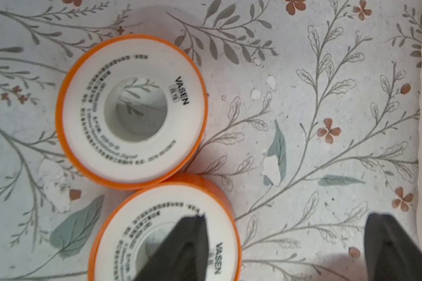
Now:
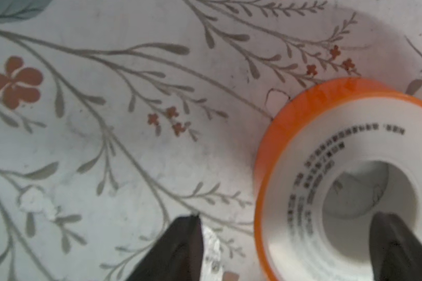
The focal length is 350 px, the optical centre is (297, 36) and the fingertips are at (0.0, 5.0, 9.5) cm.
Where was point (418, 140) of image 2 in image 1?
[157, 60]
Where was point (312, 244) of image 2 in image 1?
[102, 137]
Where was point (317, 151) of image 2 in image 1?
[93, 79]
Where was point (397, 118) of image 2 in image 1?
[141, 50]
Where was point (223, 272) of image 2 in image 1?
[69, 190]
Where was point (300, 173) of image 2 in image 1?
[85, 94]
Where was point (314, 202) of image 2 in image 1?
[97, 110]
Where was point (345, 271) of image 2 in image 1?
[127, 150]
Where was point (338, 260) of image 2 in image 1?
[120, 144]
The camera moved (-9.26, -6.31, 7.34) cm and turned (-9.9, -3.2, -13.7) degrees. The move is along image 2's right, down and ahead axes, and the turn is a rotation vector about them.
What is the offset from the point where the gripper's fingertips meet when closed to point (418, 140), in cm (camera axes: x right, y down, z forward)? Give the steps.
Match in image 1: (157, 60)
Lens distortion: small
Without the rotation = (157, 60) rotated by (9.9, 3.2, 13.7) degrees = (183, -31)
Shift in x = 183 - 418 = -235 px
Pixels from centre = 183 - 297 = -114 px
Depth = (focal length * move right - pixels from centre * move ahead) / shift = (350 * (-9.26) - (-114) * 7.34) / (-235) = (-3241 - (-836.76)) / (-235) = -2404.24 / (-235) = 10.2 cm
Right of the camera: about 3.6 cm
Down from the camera: about 2.9 cm
Offset = (right, down, depth) - fingertips = (3.6, 2.9, 10.2) - (0.0, 5.0, 9.5) = (3.6, -2.1, 0.7) cm
Between the fingers? no
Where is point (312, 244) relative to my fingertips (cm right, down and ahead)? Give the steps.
Match in image 1: (102, 137)
Lens distortion: small
Without the rotation = (102, 137) rotated by (9.9, 3.2, 13.7) degrees = (120, 29)
Shift in y = 29 - 244 = -215 px
Pixels from centre = 29 - 36 = -7 px
Depth = (focal length * move down - pixels from centre * move ahead) / shift = (350 * (-6.31) - (-7) * 7.34) / (-215) = (-2208.5 - (-51.38)) / (-215) = -2157.12 / (-215) = 10.0 cm
Right of the camera: about 0.5 cm
Down from the camera: about 5.6 cm
Offset = (right, down, depth) - fingertips = (0.5, 5.6, 10.0) - (0.0, 5.0, 9.5) = (0.5, 0.6, 0.5) cm
Between the fingers? yes
